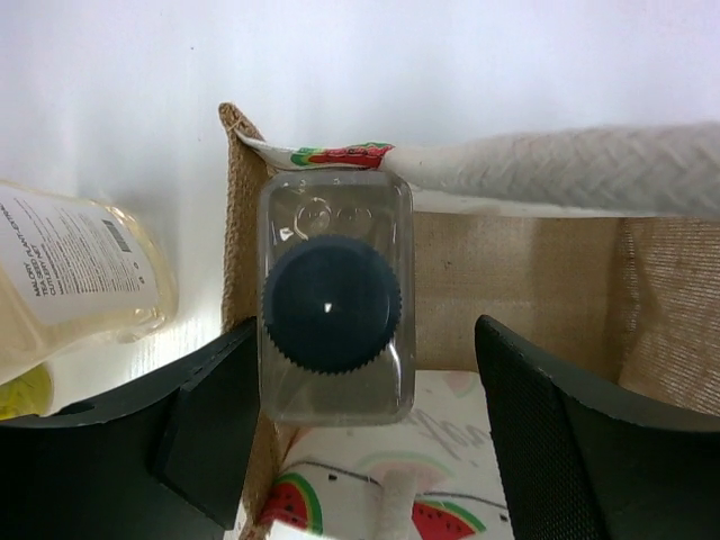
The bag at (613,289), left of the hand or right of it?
right
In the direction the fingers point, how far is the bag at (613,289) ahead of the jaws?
9cm
